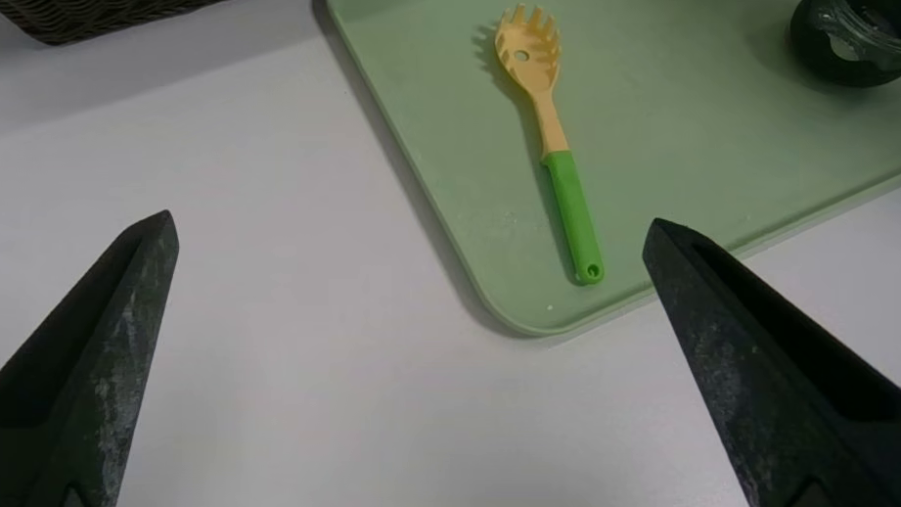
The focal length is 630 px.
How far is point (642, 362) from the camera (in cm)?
32.3
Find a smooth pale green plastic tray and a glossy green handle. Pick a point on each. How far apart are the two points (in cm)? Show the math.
Smooth pale green plastic tray: pixel (728, 146), depth ≈ 37.6 cm
Glossy green handle: pixel (559, 161), depth ≈ 34.8 cm
Offset in the image plane ≈ 11.2 cm
Depth offset = 37.6 - 34.8 = 2.8 cm
Total distance = sqrt(offset in the image plane^2 + depth offset^2) = sqrt(11.2^2 + 2.8^2) = 11.5 cm
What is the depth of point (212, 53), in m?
0.380
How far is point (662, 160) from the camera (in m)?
0.369
